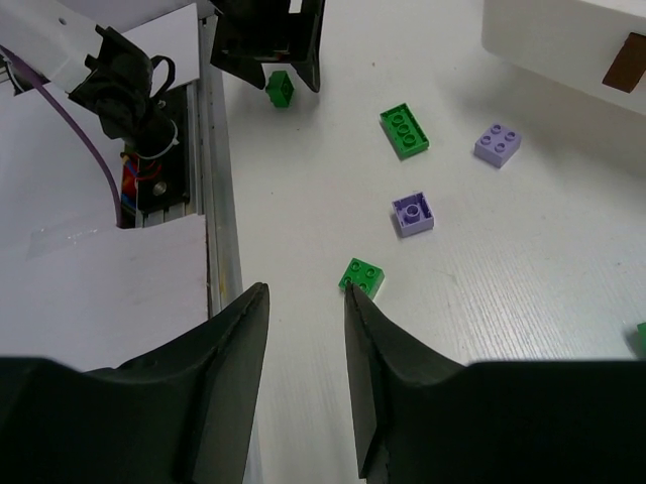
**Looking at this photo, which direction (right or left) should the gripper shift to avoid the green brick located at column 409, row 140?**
left

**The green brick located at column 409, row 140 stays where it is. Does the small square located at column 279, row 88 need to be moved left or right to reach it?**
right

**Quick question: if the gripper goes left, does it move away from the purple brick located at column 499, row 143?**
Yes.

